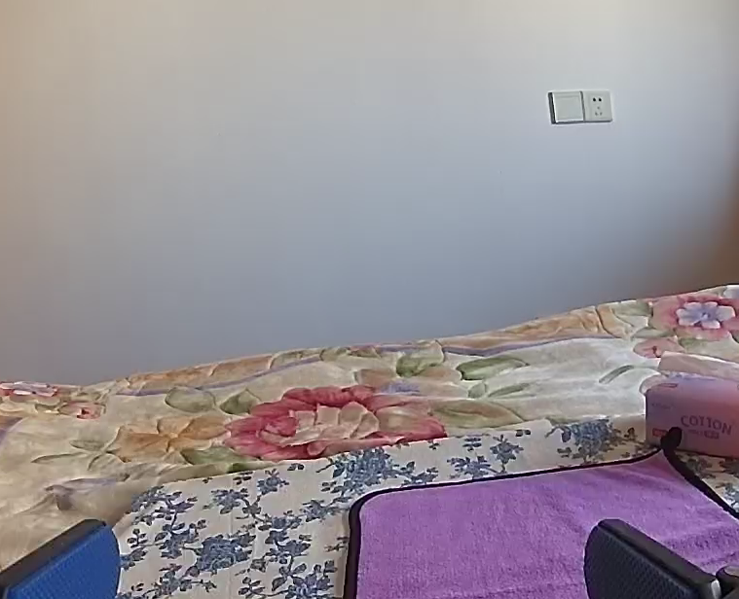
Query: Tell me the distance between the camera and the blue-flowered cloth seen at (233, 560). Answer 'N/A' if you can't see it.
Result: About 0.50 m.
Query: What's the length of the vector from the spot at (249, 191) to the spot at (177, 548)?
Result: About 1.32 m.
Query: Where in the image do you see a pink tissue box, and how far from the camera (in m)? Answer 'N/A' if you can't see it.
Result: (728, 418), 0.56 m
Query: Locate a floral bedspread with one point. Answer 'N/A' if you can't see it.
Result: (350, 386)
